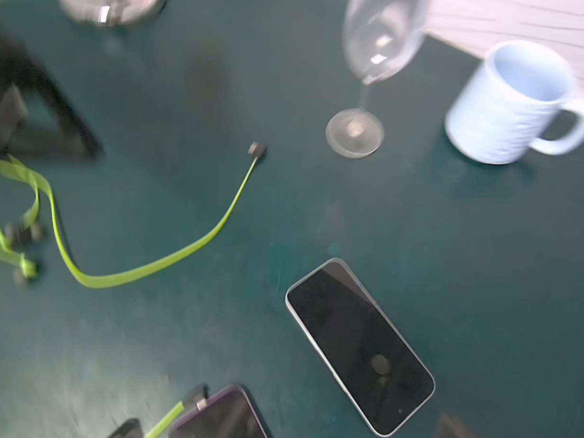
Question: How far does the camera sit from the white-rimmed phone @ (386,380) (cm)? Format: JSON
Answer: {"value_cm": 29.7}

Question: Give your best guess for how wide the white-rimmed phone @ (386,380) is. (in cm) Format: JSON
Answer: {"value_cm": 7.4}

